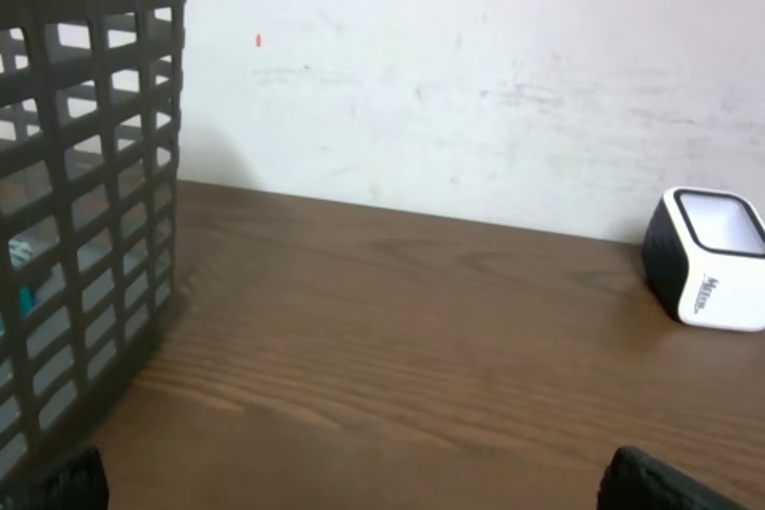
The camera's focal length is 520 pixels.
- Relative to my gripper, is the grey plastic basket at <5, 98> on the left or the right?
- Left
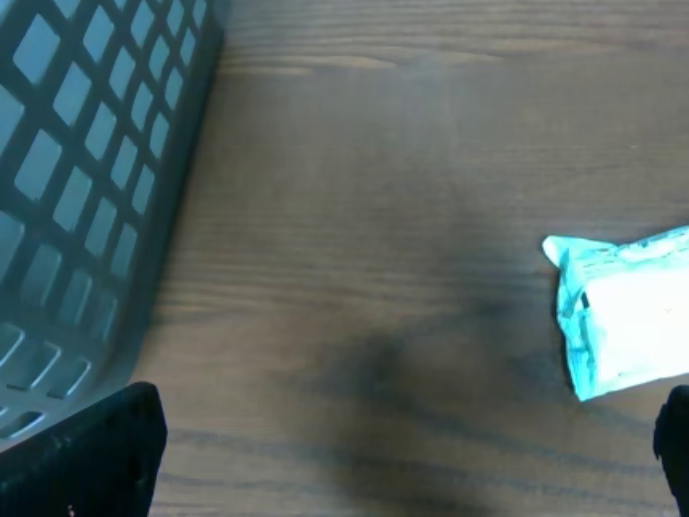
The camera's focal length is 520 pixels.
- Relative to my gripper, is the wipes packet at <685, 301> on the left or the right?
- Right
